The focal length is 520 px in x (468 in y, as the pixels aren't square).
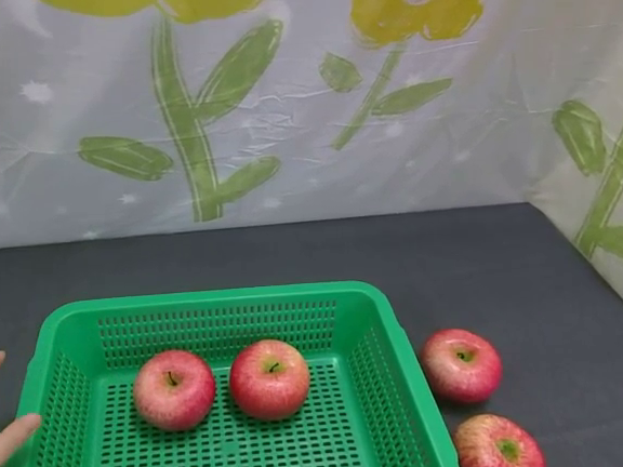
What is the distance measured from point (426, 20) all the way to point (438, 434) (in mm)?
440

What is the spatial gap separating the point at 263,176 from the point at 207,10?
0.265 m

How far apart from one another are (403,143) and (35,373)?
514 mm

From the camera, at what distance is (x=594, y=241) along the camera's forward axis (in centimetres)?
76.4

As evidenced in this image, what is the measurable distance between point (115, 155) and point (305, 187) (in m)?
0.262

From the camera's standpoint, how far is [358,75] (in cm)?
57.8

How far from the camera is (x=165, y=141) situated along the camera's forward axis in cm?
57.9

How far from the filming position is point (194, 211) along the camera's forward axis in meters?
0.709

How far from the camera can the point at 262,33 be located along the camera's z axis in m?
0.505

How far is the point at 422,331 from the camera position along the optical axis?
0.679m

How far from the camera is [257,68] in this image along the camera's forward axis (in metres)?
0.542

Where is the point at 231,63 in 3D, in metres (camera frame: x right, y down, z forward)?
(-0.082, -0.194, 0.516)

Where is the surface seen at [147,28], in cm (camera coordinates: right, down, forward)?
(-14.8, -20.6, 44.1)

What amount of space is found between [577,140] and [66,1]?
2.174 ft

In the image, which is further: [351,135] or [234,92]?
[351,135]

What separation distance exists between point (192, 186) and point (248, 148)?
0.097 m

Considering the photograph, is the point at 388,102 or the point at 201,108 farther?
the point at 388,102

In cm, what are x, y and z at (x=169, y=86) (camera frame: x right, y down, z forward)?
(-14.6, -16.7, 51.2)

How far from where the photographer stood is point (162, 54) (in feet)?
1.552

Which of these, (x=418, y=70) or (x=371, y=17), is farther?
(x=418, y=70)

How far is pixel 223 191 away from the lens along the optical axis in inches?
26.99
